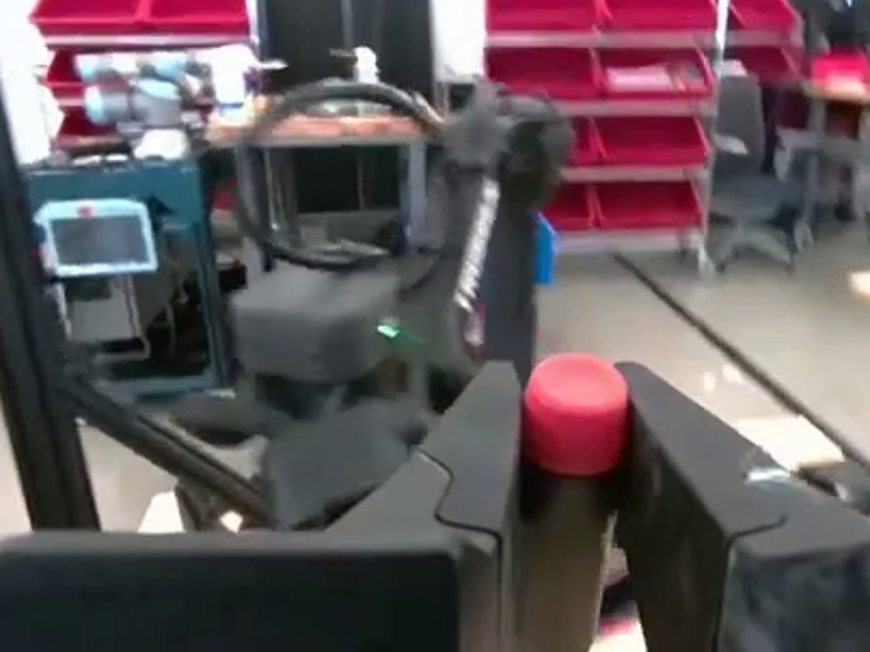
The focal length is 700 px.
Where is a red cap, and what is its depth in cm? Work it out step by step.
Pixel: (577, 411)
Edges: (577, 352), (577, 478)
Span in pixels = 478 − 352 = 126 px
Actual span ≈ 1.7 cm
Depth = focal length × actual span ÷ span in pixels = 700 × 1.7 ÷ 126 = 9.4 cm
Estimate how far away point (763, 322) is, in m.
3.200
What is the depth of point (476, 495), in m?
0.064
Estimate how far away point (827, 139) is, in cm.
394.0
